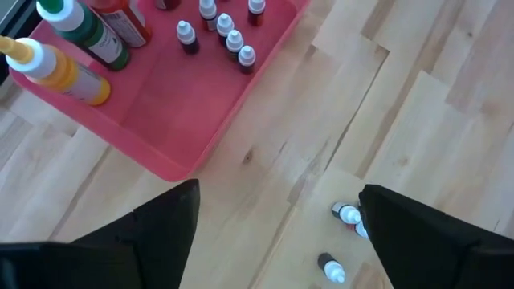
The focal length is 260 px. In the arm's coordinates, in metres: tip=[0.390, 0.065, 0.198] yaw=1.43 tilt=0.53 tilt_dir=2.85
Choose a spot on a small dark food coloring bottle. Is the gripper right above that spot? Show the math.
Small dark food coloring bottle: at (186, 35)
Where the gripper would land: (255, 192)
Gap right in the picture ≈ -0.073 m
Gap up in the picture ≈ 0.156 m
Picture right, in the arm's axes = (cos(yaw), sin(yaw)) = (cos(1.43), sin(1.43)) = (0.140, 0.990)
Picture up, in the arm's axes = (-sin(yaw), cos(yaw)) = (-0.990, 0.140)
Move = gap right × picture right + gap up × picture up = -0.073 × (0.140, 0.990) + 0.156 × (-0.990, 0.140) = (-0.165, -0.050) m
Goal = tip + move = (0.390, 0.065) + (-0.165, -0.050) = (0.225, 0.015) m
Distance to move = √((-0.165)² + (-0.050)²) = 0.172 m
Lined up (within 0.02 m)? 0.172 ≥ 0.02, so no
